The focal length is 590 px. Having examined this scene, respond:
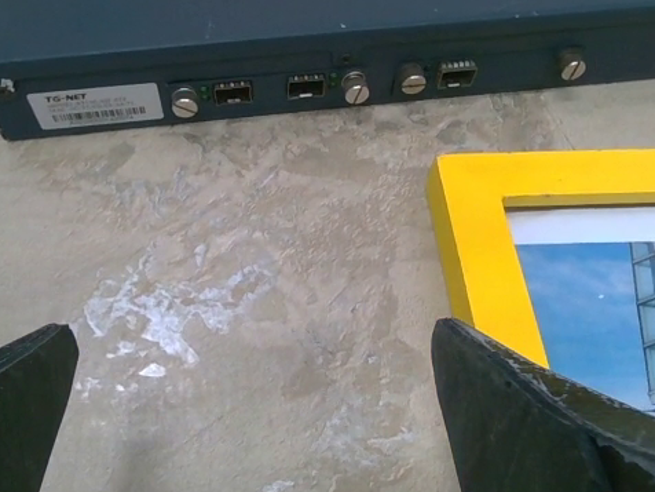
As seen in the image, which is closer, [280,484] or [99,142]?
[280,484]

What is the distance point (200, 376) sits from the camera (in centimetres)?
19.2

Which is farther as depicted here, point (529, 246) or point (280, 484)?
point (529, 246)

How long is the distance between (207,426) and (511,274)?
11.0 centimetres

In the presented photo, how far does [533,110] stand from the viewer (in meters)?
0.264

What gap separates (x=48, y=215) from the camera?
219 mm

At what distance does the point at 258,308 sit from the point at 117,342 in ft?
0.161

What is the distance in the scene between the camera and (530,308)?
0.193m

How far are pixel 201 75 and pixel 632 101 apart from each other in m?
0.190

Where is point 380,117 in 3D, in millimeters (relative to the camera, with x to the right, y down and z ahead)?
(22, -55, 256)

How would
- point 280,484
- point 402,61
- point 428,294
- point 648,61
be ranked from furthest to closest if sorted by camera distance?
point 648,61 → point 402,61 → point 428,294 → point 280,484

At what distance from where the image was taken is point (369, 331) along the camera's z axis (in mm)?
205

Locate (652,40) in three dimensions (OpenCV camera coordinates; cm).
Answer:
(13.5, -8.6, 25.4)

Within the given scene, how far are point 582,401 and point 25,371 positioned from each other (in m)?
0.103

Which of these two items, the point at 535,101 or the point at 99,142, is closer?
the point at 99,142

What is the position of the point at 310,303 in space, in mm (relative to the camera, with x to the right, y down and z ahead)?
(-7, 20, 209)

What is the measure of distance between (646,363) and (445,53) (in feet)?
0.436

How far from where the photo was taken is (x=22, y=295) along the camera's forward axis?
202 mm

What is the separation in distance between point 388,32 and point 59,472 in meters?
0.188

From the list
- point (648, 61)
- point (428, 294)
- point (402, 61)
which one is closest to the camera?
point (428, 294)

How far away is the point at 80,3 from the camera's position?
0.217 m

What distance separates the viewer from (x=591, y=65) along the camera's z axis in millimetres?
261

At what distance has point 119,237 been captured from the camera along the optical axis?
217 mm
